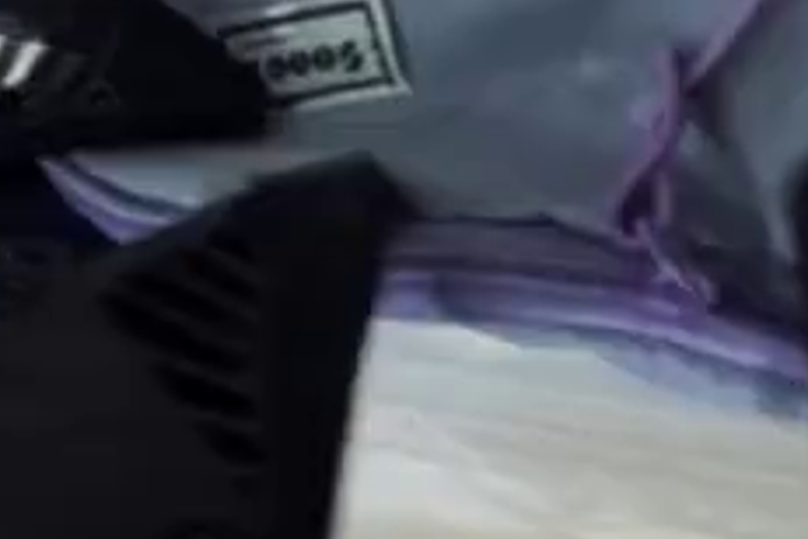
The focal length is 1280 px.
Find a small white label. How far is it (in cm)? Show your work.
Location: (323, 47)
Edges: (253, 64), (398, 38)
Size in pixels = √((398 − 253)² + (64 − 38)²) = 147 px
True size ≈ 2.7 cm
Distance = focal length × true size / size in pixels = 1280 × 2.7 / 147 = 23.5 cm
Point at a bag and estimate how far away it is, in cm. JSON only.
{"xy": [617, 8], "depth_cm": 22.5}
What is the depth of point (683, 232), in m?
0.216
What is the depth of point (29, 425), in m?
0.124
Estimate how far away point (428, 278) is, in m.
0.205
